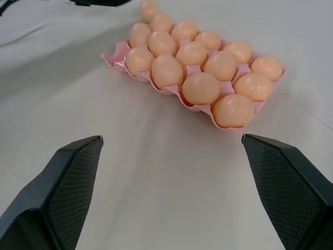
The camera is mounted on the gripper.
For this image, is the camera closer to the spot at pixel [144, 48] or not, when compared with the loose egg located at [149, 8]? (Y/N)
Y.
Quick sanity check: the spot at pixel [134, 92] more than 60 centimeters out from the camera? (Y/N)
N.
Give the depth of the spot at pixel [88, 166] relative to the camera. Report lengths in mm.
83
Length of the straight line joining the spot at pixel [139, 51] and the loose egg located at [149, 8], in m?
0.143
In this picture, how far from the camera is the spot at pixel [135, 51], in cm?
26.7
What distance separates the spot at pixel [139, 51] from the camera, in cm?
26.6
